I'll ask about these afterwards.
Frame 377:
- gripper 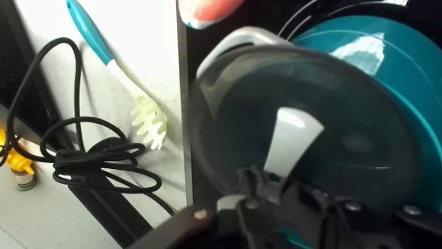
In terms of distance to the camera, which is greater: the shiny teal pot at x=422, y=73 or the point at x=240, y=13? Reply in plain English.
Comparing the shiny teal pot at x=422, y=73 with the point at x=240, y=13, the object at greater depth is the point at x=240, y=13.

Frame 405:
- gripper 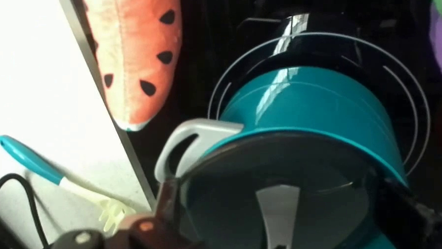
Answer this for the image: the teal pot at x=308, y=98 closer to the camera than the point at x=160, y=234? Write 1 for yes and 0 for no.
0

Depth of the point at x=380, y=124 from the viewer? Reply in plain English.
Along the camera's viewing axis, the point at x=380, y=124 is 7.4 inches out.

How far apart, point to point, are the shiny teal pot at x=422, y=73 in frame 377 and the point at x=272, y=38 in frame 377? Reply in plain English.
Measured in 3D, the distance from the shiny teal pot at x=422, y=73 in frame 377 to the point at x=272, y=38 in frame 377 is 2.5 inches.

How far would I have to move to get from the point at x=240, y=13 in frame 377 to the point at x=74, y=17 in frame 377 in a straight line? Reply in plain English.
The real-world distance between the point at x=240, y=13 in frame 377 and the point at x=74, y=17 in frame 377 is approximately 7.2 inches.

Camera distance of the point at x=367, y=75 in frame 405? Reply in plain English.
From the lens, the point at x=367, y=75 in frame 405 is about 8.6 inches away.

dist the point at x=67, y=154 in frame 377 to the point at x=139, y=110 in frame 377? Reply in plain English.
The point at x=67, y=154 in frame 377 and the point at x=139, y=110 in frame 377 are 4.0 inches apart.

